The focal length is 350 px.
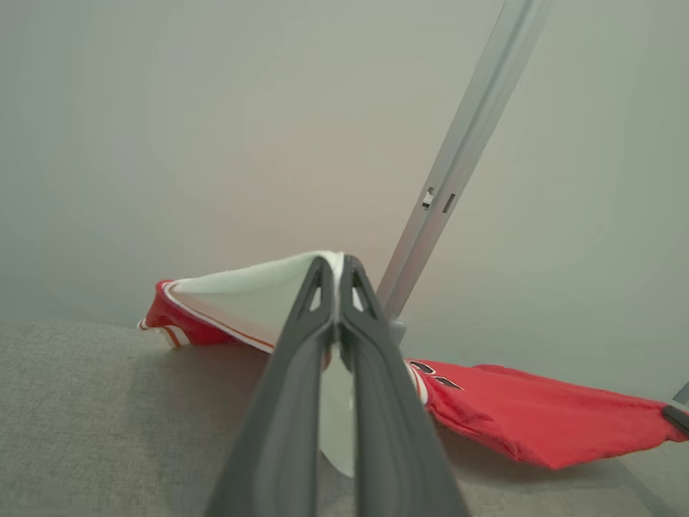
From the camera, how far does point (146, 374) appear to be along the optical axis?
0.237m

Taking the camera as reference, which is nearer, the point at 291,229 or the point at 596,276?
the point at 291,229

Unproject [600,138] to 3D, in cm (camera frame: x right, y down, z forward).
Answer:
(43.1, -20.3, 59.8)

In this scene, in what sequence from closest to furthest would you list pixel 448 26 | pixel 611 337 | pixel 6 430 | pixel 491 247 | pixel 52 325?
1. pixel 6 430
2. pixel 52 325
3. pixel 448 26
4. pixel 491 247
5. pixel 611 337

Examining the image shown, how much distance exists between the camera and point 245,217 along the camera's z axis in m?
0.505

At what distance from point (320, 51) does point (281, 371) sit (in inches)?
18.23

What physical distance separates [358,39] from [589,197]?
50.4 cm

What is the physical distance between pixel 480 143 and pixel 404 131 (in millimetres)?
132

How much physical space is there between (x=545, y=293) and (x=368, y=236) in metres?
0.409

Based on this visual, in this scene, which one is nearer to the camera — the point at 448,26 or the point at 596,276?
the point at 448,26

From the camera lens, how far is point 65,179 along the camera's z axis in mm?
423

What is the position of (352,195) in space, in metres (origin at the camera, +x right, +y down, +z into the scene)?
(0.011, -0.096, 0.532)

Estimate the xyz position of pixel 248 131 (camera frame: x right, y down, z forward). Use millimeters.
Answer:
(-128, -170, 454)

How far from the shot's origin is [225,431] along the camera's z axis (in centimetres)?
22.0

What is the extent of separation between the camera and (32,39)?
0.349 m

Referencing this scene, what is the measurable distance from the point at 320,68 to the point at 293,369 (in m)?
0.459

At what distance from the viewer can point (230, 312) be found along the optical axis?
16.5 cm

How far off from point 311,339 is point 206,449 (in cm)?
17.7

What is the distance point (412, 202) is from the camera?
1.848 ft

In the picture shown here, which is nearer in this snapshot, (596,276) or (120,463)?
(120,463)

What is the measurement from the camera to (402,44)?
452 mm

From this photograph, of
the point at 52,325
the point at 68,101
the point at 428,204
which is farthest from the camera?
the point at 428,204

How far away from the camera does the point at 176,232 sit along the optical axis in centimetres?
48.9
